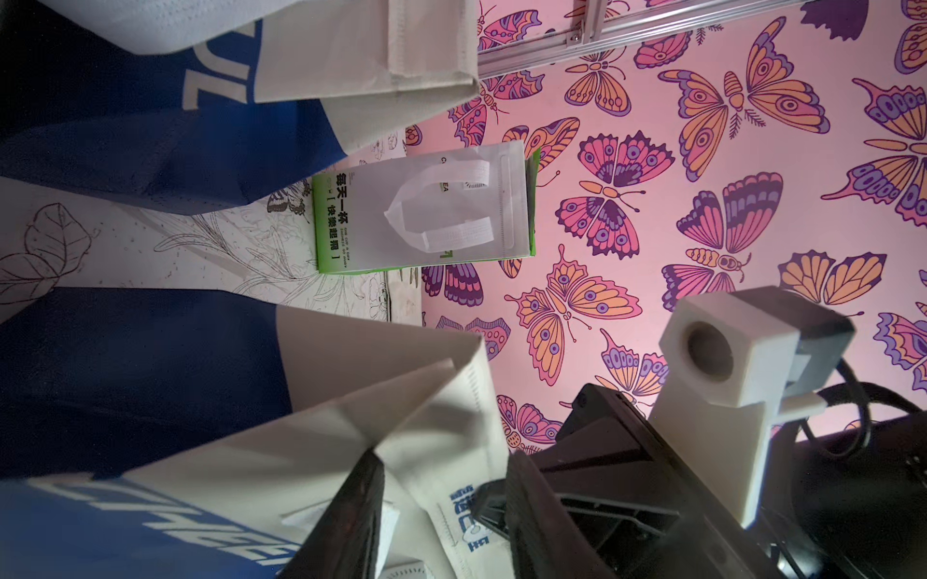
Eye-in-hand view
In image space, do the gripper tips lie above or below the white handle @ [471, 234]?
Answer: below
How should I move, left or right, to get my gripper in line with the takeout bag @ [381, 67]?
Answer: left
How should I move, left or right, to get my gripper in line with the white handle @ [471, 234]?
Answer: right
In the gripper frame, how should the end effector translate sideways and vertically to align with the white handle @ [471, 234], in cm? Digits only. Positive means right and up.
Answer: +2.5, -2.4
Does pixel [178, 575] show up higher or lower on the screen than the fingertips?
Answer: lower
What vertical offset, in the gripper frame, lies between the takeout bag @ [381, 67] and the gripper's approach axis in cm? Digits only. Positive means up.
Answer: +10.1
